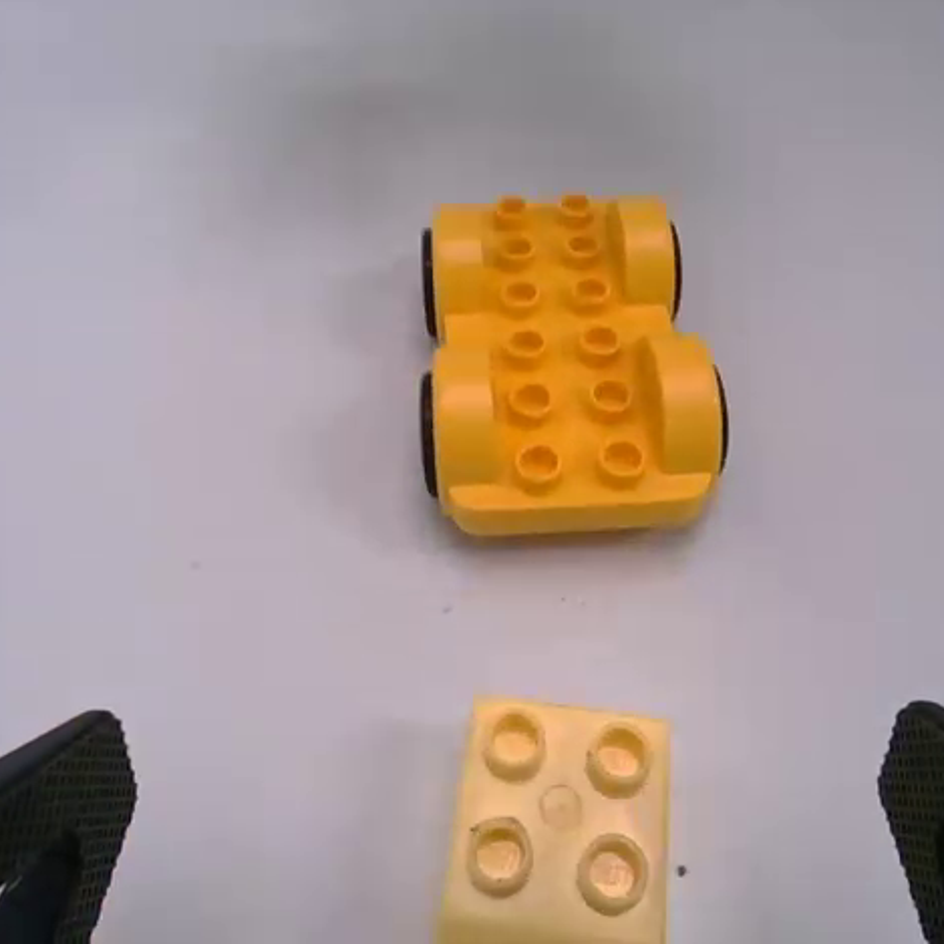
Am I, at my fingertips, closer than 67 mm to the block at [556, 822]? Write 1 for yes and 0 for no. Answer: 1
